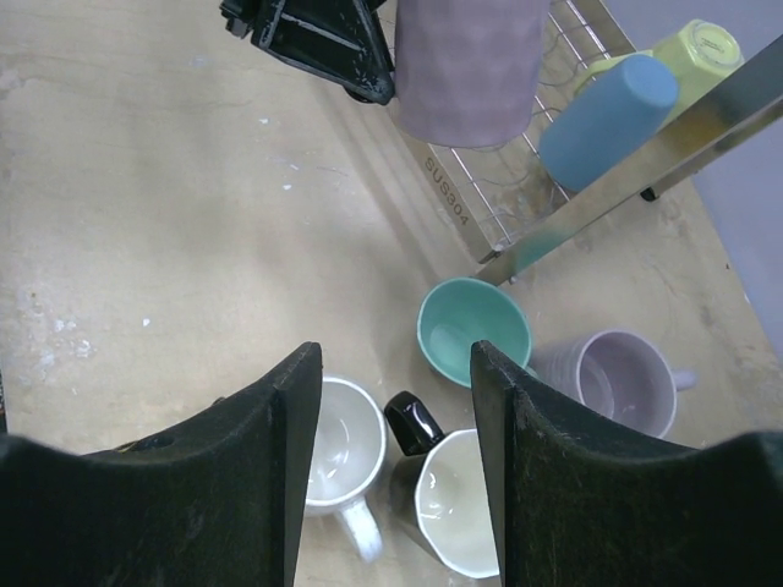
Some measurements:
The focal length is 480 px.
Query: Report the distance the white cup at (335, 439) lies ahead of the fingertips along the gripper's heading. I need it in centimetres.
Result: 7 centimetres
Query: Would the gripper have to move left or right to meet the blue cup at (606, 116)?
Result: Right
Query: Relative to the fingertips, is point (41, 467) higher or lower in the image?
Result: Lower
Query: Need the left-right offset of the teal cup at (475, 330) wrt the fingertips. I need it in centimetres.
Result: 7 centimetres right
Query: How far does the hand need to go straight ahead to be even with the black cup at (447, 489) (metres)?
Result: 0.04 metres
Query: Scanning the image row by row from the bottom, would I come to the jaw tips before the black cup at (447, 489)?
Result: No
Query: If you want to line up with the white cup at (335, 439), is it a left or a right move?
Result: Left
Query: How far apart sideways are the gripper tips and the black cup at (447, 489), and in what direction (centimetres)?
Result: 4 centimetres right
